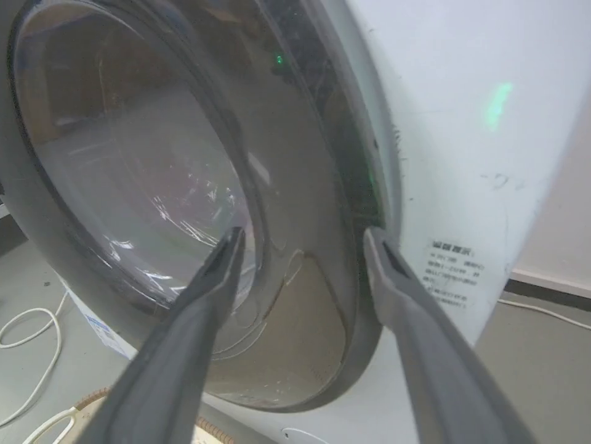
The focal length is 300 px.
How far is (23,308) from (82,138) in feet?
2.400

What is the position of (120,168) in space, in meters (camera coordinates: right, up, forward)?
(-0.193, 0.059, 0.338)

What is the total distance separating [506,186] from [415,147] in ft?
0.156

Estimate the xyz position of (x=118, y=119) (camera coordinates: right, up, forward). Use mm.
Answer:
(-172, 100, 301)

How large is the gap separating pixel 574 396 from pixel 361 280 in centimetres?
67.7

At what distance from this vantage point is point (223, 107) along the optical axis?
0.478ft

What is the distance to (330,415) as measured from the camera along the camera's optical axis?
330 millimetres

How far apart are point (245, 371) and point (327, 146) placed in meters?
0.207

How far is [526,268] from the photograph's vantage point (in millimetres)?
648

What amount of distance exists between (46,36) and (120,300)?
282 millimetres

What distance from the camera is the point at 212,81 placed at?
0.467ft

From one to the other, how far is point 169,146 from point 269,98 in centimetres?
19.1

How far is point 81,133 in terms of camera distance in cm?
32.7

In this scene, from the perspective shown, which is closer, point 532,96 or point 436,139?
point 532,96

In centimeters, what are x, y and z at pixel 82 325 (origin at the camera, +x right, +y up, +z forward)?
(-51.8, -25.0, 71.3)

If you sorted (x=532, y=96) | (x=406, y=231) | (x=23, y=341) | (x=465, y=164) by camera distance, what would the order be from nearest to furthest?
(x=532, y=96) < (x=465, y=164) < (x=406, y=231) < (x=23, y=341)

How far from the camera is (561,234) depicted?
0.587 m

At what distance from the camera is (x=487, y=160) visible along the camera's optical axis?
144 mm

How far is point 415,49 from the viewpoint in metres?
0.139

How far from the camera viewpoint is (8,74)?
0.288m

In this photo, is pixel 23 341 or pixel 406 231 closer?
pixel 406 231

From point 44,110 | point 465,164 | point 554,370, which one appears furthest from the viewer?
point 554,370

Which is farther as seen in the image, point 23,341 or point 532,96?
point 23,341
